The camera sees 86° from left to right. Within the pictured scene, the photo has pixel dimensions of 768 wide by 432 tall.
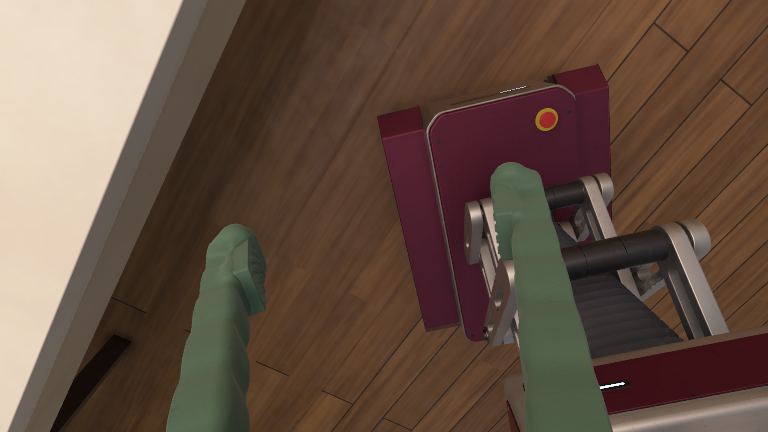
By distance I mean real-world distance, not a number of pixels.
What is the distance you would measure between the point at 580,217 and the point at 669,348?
1.779 ft

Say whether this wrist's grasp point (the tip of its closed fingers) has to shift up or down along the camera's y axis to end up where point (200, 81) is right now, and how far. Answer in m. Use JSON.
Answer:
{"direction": "up", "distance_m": 0.159}

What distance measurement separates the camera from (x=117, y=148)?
383 millimetres

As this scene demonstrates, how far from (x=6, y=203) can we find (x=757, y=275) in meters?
1.871

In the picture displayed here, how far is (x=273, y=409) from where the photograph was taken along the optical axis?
1516mm

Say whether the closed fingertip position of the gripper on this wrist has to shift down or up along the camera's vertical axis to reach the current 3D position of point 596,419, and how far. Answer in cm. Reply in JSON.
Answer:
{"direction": "down", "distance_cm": 2.9}

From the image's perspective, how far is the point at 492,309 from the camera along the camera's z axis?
0.727 meters

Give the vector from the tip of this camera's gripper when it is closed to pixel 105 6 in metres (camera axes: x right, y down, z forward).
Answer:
(-0.225, -0.173, 0.165)

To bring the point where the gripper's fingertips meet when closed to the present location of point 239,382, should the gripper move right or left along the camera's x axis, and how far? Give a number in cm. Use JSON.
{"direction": "left", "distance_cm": 3.1}

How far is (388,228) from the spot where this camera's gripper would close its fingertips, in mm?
1081

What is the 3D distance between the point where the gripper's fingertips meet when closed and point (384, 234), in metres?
1.089

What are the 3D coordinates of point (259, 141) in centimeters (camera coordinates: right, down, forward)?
(-34.5, -20.6, 114.2)

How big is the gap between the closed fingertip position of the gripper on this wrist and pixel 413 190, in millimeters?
832

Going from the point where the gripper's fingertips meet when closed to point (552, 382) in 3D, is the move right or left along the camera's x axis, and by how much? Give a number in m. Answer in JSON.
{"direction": "right", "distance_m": 0.033}

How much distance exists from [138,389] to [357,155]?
1155mm

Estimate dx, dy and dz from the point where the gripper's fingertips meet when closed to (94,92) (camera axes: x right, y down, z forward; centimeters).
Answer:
(-25.1, -11.0, 19.0)

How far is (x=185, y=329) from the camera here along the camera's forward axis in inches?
53.98

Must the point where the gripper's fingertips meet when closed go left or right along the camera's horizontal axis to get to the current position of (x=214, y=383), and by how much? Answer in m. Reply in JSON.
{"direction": "left", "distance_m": 0.033}

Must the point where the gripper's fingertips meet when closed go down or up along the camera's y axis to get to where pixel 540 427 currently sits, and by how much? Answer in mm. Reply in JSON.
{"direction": "down", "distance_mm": 31}

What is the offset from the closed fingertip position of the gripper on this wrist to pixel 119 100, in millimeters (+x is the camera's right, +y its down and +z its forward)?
(-231, -104, 193)
